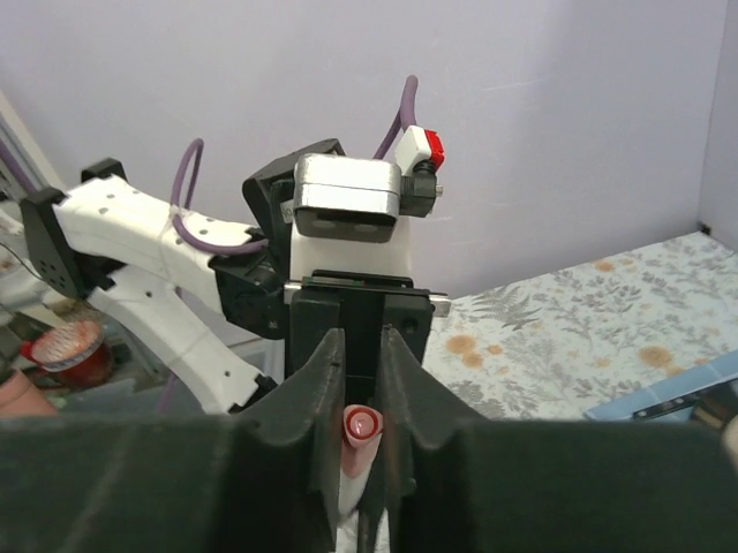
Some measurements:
> In this photo, does the surface at (284, 244) lie less than 43 centimeters from the point the shot was taken from?
yes
> In this photo, does the surface at (431, 62) lie less than 100 centimeters from the point the shot was taken from?
yes
> In this photo, does the surface at (497, 409) lie less than 30 centimeters from the point the shot was taken from?
no
